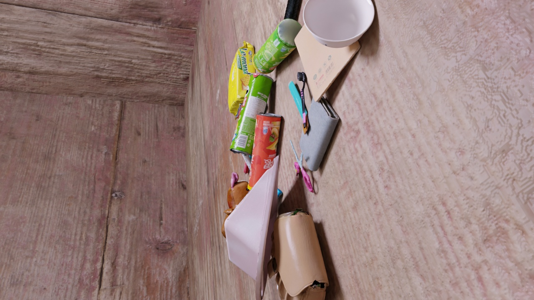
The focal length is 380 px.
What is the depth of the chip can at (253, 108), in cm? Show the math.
Opposite edges: (264, 74), (238, 152)
Real span across the view ≈ 23.8 cm
Span in the image = √((264 − 238)² + (152 − 74)²) = 82 px
Distance from the camera = focal length × real span ÷ span in the image = 380 × 23.8 ÷ 82 = 110.3 cm
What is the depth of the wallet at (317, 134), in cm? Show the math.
Opposite edges: (329, 103), (305, 163)
Real span across the view ≈ 13.4 cm
Span in the image = √((329 − 305)² + (163 − 103)²) = 65 px
Distance from the camera = focal length × real span ÷ span in the image = 380 × 13.4 ÷ 65 = 78.3 cm
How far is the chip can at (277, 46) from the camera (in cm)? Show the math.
Opposite edges: (297, 21), (257, 72)
Real span across the view ≈ 16.8 cm
Span in the image = √((297 − 257)² + (72 − 21)²) = 65 px
Distance from the camera = focal length × real span ÷ span in the image = 380 × 16.8 ÷ 65 = 98.2 cm
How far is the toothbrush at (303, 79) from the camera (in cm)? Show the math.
Opposite edges: (301, 71), (303, 132)
Real span across the view ≈ 13.5 cm
Span in the image = √((303 − 301)² + (132 − 71)²) = 61 px
Distance from the camera = focal length × real span ÷ span in the image = 380 × 13.5 ÷ 61 = 84.1 cm
